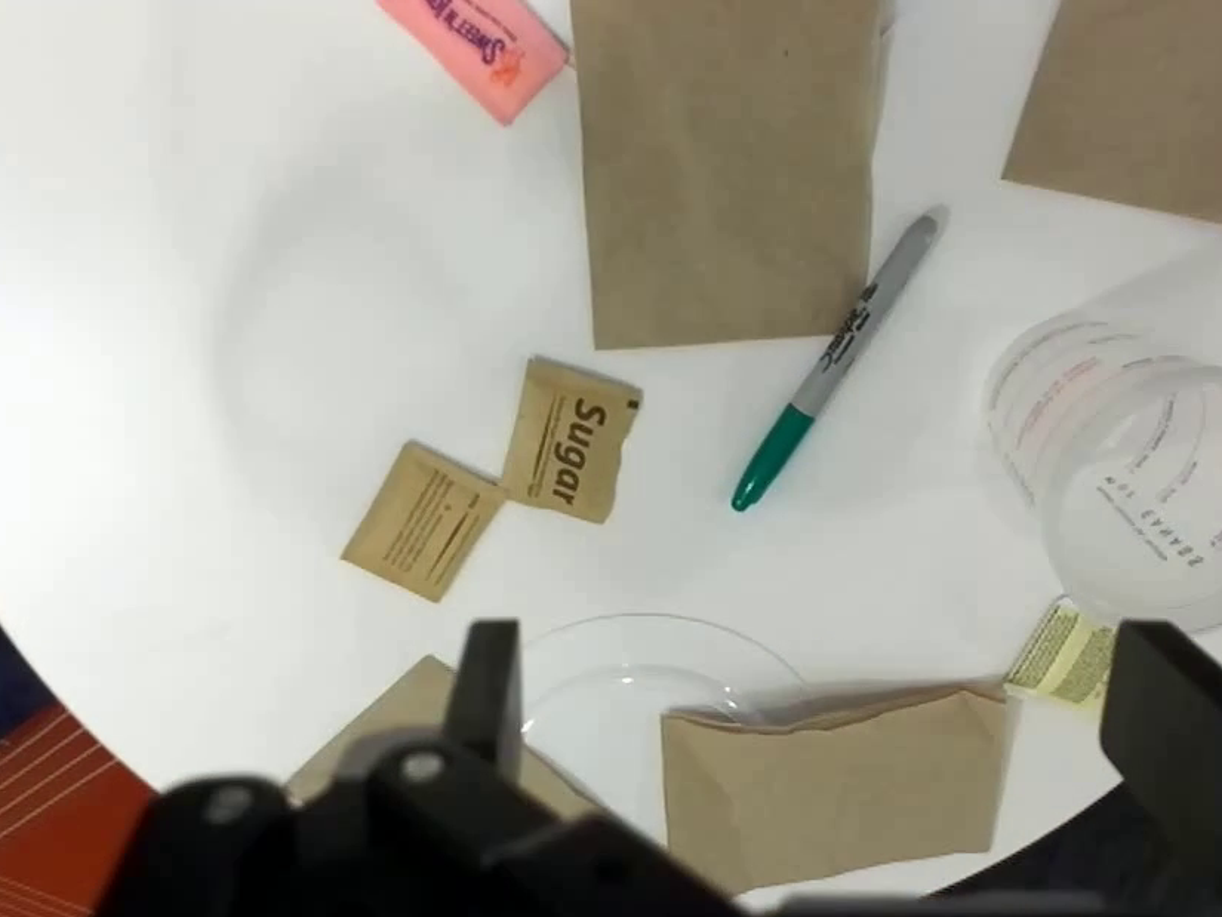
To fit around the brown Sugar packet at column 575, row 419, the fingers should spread forty-five millimetres.
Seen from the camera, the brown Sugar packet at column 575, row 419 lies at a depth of four hundred thirty-eight millimetres.
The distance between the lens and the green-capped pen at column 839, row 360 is four hundred twenty-two millimetres.
